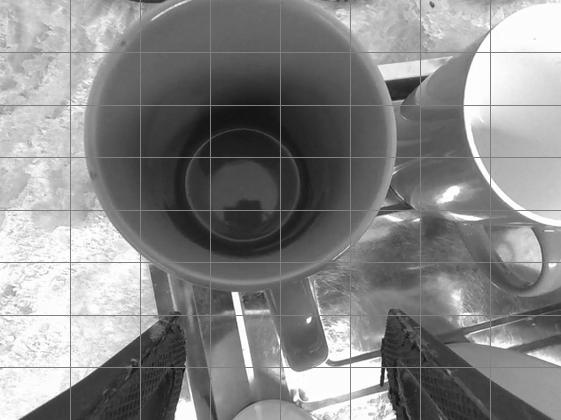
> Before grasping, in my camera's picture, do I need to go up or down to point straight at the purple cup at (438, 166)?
up
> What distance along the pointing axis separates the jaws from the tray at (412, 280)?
101 millimeters
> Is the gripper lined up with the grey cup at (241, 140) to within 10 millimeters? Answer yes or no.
no
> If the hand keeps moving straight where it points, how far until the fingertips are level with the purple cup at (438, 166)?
74 millimeters
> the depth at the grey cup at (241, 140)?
198 millimeters
